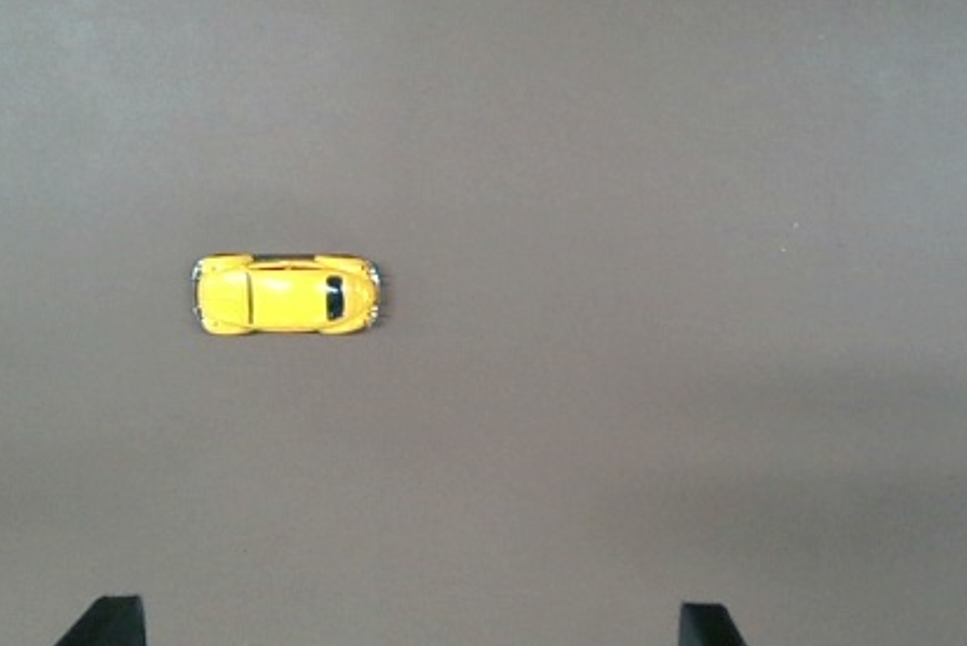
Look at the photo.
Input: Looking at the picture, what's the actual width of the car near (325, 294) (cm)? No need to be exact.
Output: 5 cm
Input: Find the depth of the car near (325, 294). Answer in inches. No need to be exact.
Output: 21 in
